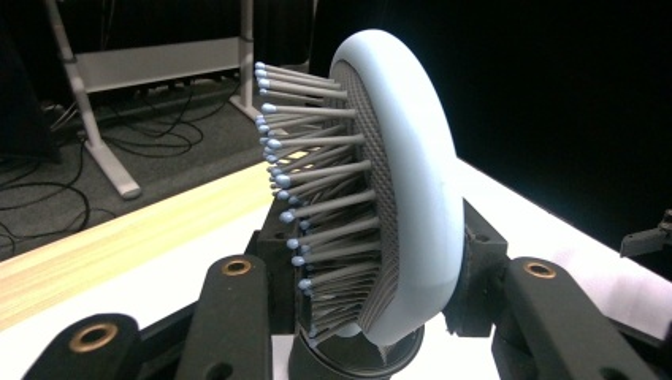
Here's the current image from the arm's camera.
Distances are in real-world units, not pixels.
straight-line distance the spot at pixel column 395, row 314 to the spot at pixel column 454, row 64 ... 1224 mm
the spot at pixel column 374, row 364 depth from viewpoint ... 207 mm
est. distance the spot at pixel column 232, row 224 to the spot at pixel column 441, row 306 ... 354 mm
